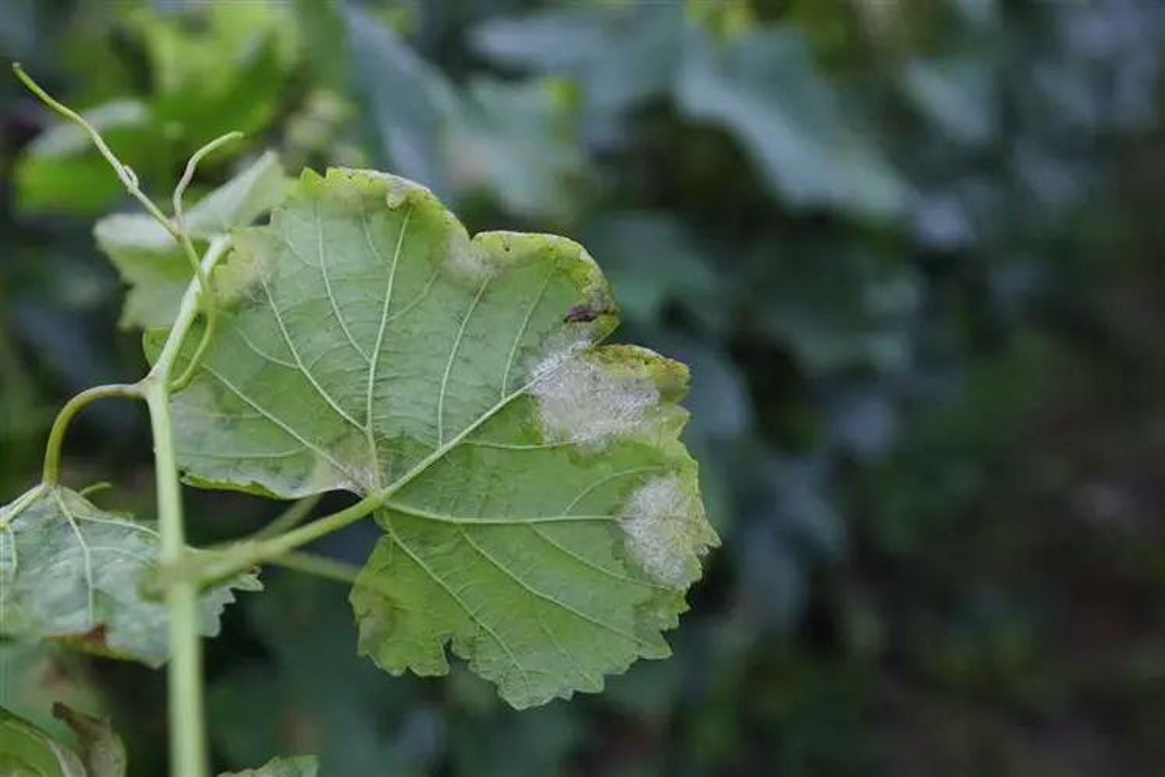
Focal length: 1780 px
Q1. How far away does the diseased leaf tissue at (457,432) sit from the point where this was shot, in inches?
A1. Roughly 12.0 in.

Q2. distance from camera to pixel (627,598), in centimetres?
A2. It's 30.4 cm away.

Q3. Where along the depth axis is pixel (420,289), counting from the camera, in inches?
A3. 11.9 in, roughly.

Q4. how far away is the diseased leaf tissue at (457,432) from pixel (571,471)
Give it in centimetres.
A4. 2.1 cm

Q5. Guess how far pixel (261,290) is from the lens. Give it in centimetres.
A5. Around 30.6 cm.

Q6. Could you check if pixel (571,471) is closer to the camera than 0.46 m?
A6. yep

